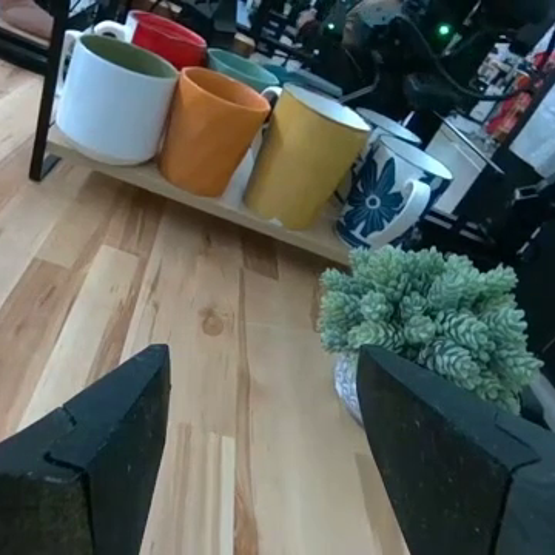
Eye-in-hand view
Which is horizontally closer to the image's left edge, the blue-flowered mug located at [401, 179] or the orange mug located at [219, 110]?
the orange mug
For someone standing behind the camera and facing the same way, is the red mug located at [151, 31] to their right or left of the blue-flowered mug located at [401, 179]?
left
